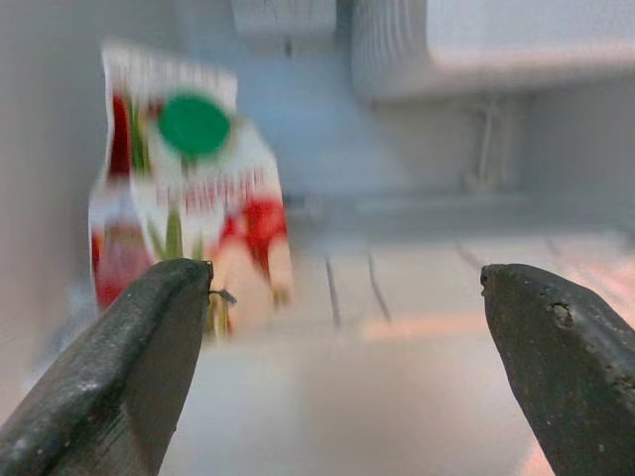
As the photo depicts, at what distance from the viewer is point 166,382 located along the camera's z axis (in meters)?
0.07

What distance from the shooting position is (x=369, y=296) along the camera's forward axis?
8.94 inches

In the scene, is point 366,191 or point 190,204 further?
point 366,191

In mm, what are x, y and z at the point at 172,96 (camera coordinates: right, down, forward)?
(-59, -55, 160)

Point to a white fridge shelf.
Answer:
(396, 356)

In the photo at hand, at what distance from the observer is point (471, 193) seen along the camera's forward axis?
0.39 metres

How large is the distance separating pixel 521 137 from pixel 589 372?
36.1 cm

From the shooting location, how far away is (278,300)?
0.604ft

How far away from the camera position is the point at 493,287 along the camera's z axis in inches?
3.71

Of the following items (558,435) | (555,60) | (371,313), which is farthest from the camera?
(371,313)

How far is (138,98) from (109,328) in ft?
0.38

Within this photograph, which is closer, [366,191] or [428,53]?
[428,53]

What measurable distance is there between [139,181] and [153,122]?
2.4cm

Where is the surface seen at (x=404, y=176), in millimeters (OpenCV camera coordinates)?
(81, -55, 385)

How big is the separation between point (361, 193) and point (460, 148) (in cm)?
10.2

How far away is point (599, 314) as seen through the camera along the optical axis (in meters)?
0.07

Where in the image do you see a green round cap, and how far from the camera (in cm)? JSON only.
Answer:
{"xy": [194, 125], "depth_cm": 16.5}

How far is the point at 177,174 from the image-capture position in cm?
16.1

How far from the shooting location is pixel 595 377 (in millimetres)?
62
